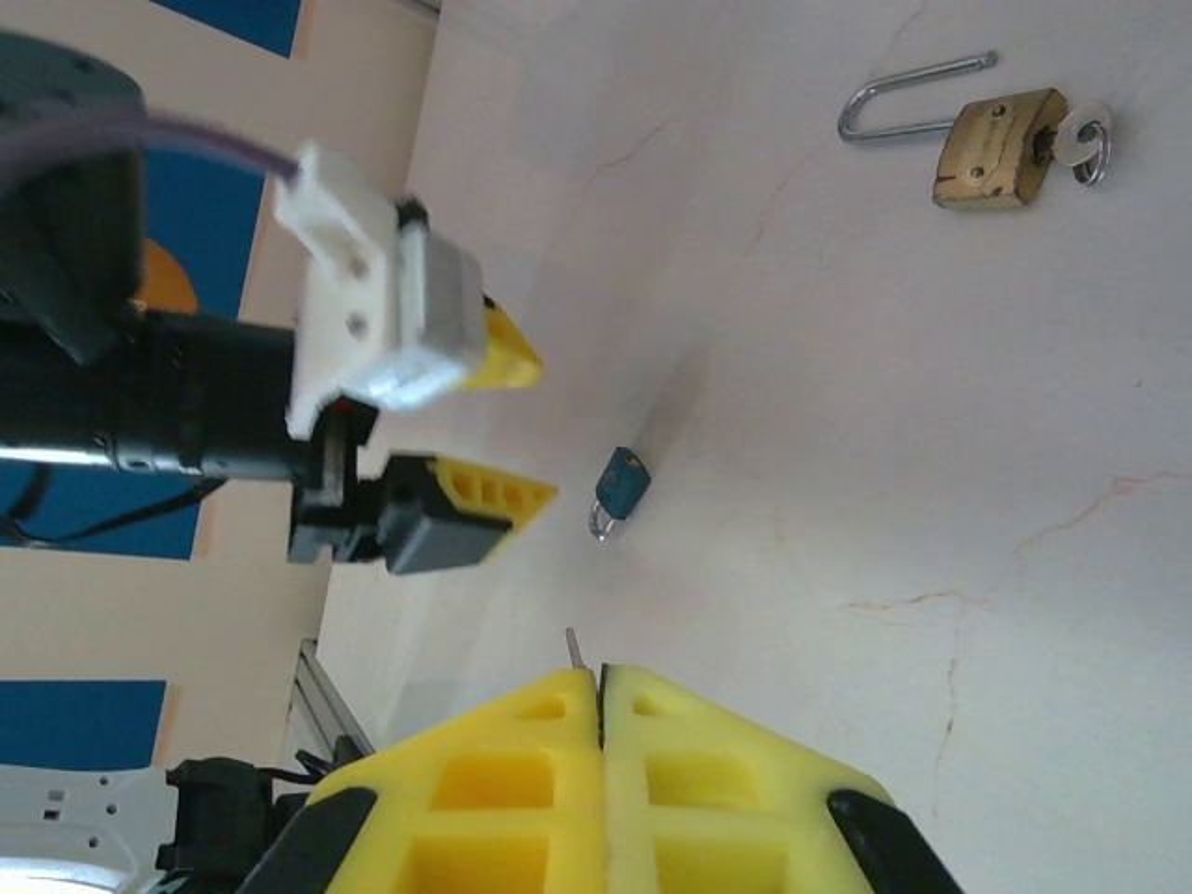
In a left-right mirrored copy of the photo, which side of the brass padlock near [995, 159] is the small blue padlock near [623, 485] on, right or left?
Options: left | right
right

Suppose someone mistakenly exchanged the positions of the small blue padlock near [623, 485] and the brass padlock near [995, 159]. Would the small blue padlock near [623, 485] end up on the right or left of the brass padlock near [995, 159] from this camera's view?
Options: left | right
right

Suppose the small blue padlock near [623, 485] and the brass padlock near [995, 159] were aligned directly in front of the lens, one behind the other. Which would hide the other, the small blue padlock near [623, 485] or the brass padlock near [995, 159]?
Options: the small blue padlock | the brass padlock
the brass padlock

